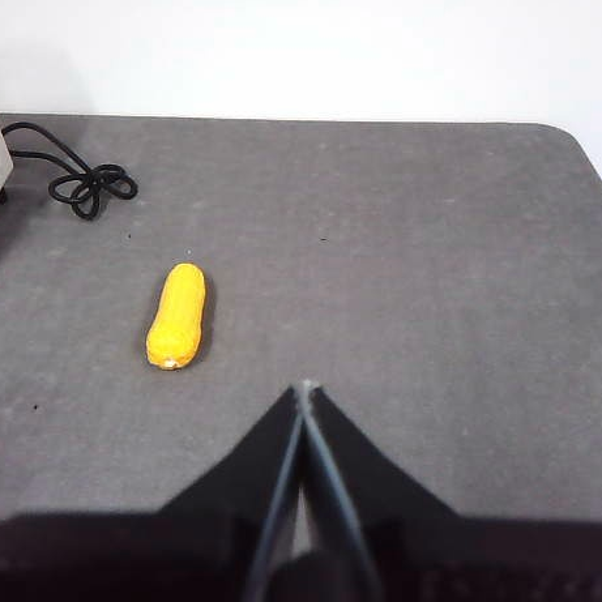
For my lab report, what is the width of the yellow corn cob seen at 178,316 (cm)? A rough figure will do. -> 4 centimeters wide.
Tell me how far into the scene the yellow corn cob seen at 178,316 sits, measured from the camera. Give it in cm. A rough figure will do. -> Close to 53 centimeters.
